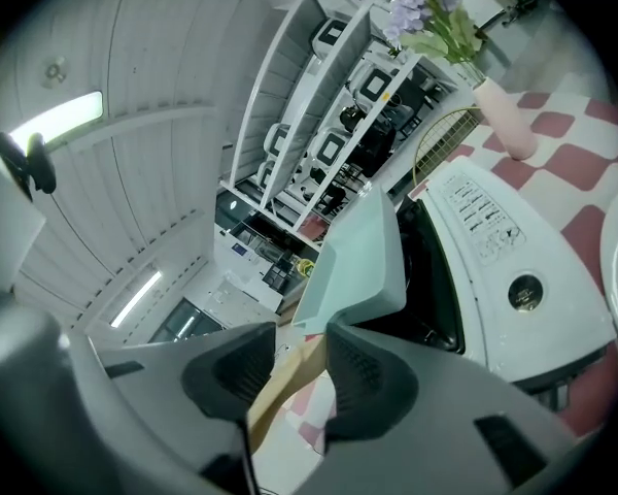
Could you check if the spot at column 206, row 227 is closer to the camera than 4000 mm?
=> yes
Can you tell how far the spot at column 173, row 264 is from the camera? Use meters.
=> 2.796
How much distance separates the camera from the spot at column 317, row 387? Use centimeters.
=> 26.4
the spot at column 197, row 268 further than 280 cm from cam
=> yes
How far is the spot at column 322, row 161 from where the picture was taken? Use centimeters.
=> 116.3
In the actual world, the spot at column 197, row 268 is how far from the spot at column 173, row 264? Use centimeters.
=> 97.6
